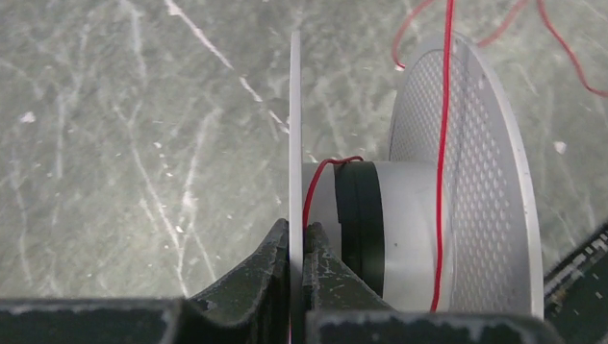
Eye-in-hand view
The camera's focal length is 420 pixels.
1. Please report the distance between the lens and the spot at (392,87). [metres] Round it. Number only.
0.38
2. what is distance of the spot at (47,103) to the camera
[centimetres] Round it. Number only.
41
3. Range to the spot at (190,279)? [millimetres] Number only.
383
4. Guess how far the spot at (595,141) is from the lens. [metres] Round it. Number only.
0.36
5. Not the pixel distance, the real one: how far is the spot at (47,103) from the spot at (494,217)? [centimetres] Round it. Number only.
43
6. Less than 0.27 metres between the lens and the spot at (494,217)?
yes
